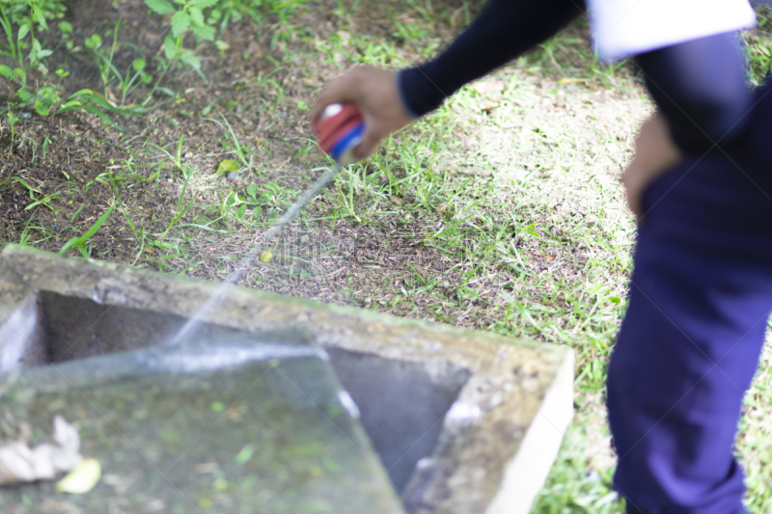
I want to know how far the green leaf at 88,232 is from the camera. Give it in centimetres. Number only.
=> 160.5
